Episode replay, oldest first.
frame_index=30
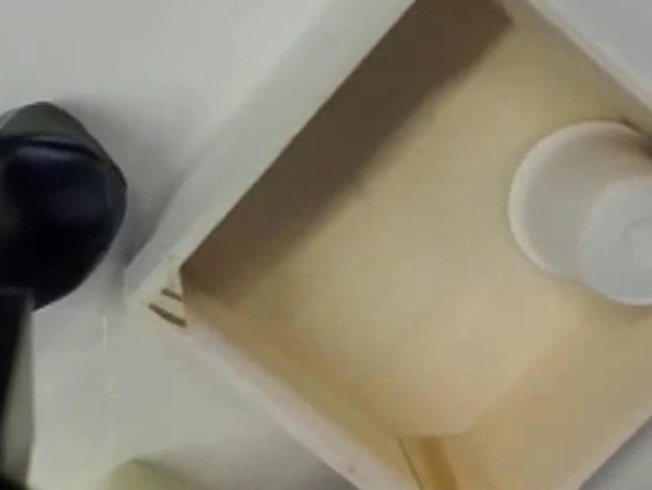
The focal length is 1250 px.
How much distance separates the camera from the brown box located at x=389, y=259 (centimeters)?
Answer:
Relative to the camera, the brown box located at x=389, y=259 sits at a depth of 40.5 cm.
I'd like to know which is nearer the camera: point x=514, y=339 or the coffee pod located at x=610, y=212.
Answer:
Comparing point x=514, y=339 with the coffee pod located at x=610, y=212, the nearer to the camera is the coffee pod located at x=610, y=212.
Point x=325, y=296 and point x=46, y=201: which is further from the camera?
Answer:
Of point x=325, y=296 and point x=46, y=201, the camera is farther from point x=325, y=296.
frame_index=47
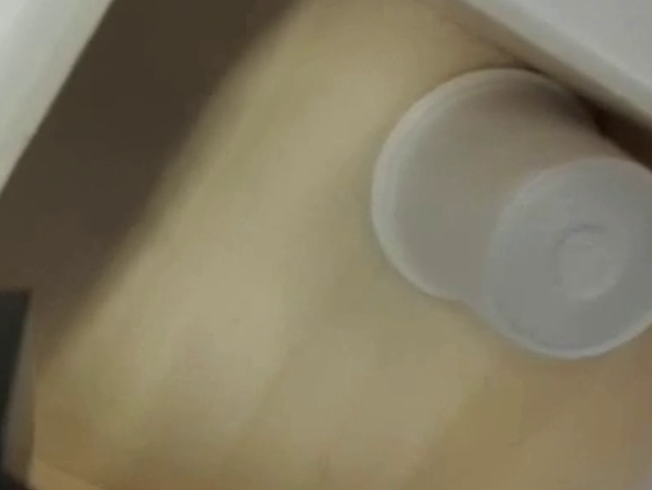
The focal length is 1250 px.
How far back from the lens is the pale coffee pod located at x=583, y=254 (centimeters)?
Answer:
From where the picture was taken, the pale coffee pod located at x=583, y=254 is about 22.7 cm away.
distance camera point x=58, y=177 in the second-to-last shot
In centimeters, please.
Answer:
The camera is separated from point x=58, y=177 in the second-to-last shot by 33.7 cm.
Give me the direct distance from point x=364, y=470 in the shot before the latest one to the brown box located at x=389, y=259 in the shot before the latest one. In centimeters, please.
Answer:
Between point x=364, y=470 in the shot before the latest one and the brown box located at x=389, y=259 in the shot before the latest one, the distance is 7.4 cm.
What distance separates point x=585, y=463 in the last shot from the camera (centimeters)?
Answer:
From the lens, point x=585, y=463 in the last shot is about 25.4 cm away.
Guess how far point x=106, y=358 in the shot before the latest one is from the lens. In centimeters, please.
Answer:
Seen from the camera, point x=106, y=358 in the shot before the latest one lies at a depth of 40.1 cm.
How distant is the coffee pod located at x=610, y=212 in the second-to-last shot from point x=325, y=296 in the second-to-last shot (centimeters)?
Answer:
The Euclidean distance from point x=325, y=296 in the second-to-last shot to the coffee pod located at x=610, y=212 in the second-to-last shot measures 9.4 cm.
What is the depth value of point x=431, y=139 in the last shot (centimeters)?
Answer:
Relative to the camera, point x=431, y=139 in the last shot sits at a depth of 25.7 cm.
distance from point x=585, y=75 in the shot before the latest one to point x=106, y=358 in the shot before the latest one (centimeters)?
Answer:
Straight-line distance, point x=585, y=75 in the shot before the latest one to point x=106, y=358 in the shot before the latest one: 17.3 cm.
